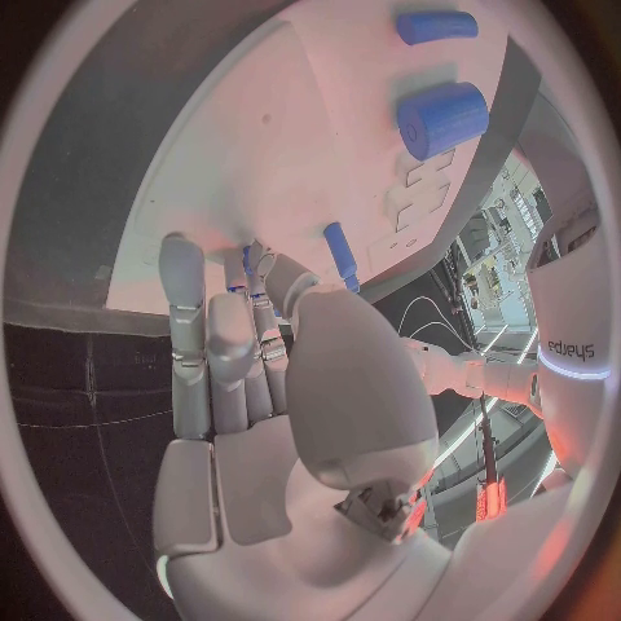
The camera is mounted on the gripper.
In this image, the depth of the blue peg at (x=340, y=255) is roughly 0.138 m.
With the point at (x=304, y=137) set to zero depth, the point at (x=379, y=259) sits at 0.201 m.
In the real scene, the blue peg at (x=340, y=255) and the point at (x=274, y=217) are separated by 0.058 m, point to point.
